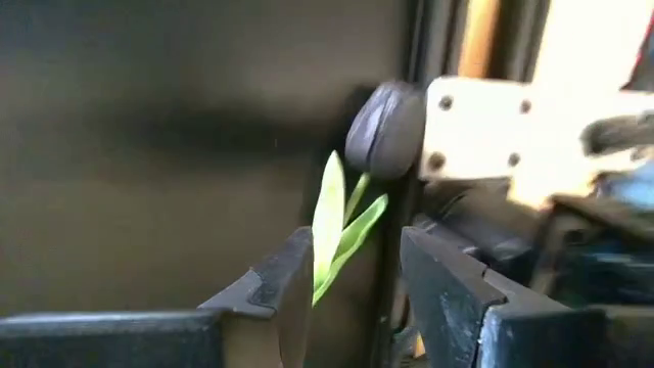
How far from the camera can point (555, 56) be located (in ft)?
0.635

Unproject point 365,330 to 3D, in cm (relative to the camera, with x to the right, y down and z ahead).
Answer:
(2.1, 9.7, 22.0)

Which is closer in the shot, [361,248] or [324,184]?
[324,184]

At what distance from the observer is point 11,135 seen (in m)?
0.128

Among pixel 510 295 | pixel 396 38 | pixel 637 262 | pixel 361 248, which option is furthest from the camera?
pixel 361 248

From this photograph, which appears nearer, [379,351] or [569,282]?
[569,282]

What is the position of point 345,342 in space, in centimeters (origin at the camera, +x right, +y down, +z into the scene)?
(0.8, 10.4, 21.8)

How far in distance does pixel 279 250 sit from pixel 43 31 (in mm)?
126

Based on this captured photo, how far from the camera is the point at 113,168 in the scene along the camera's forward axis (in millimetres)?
143

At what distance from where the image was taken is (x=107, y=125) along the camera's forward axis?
0.138 m

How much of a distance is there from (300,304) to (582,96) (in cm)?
22.6

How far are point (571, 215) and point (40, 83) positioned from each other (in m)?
0.197

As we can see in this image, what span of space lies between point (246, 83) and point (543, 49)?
0.546 feet

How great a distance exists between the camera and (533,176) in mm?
206

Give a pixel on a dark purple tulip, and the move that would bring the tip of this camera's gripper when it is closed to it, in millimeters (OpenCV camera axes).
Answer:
(383,129), offset (13, -44, 48)

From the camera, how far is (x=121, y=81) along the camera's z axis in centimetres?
13.5

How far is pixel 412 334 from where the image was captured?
0.683ft

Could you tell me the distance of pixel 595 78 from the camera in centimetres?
21.4
